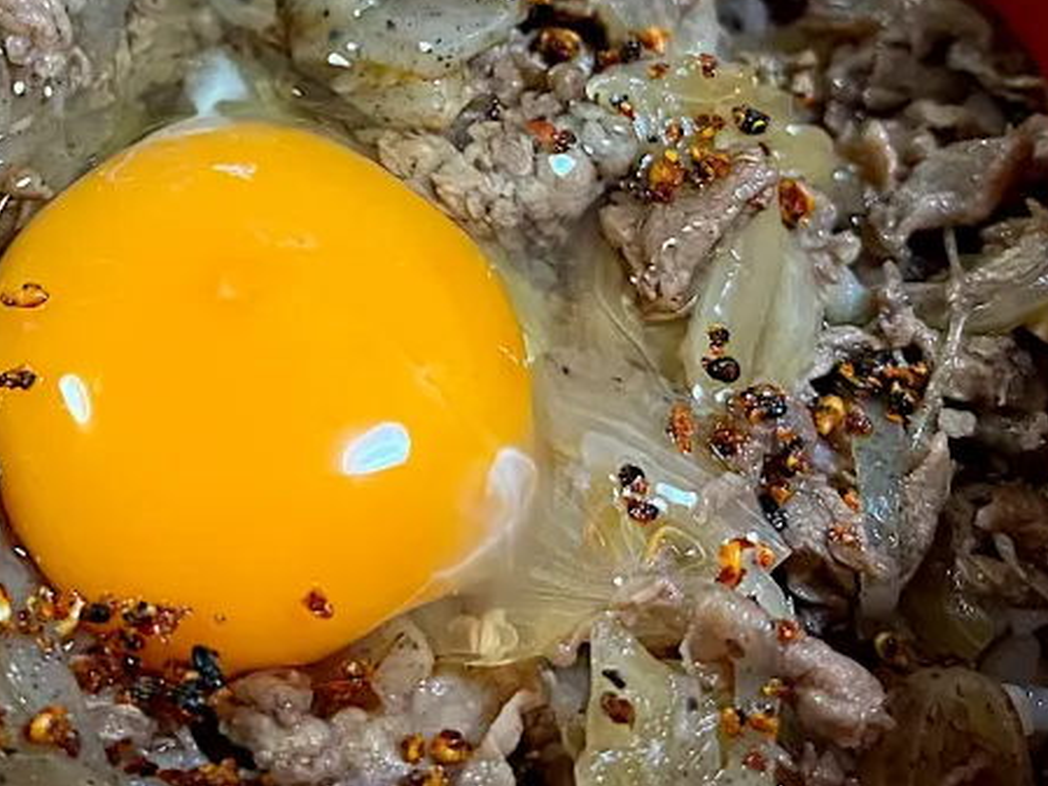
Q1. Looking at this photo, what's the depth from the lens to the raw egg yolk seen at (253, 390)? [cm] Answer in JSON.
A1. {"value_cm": 18.1}

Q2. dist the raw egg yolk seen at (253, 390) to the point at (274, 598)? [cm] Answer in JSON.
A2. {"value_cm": 1.4}

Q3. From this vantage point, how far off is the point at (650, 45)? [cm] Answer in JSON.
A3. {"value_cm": 20.3}

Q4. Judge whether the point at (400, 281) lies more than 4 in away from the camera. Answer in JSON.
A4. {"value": true}

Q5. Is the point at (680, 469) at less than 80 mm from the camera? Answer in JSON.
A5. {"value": false}

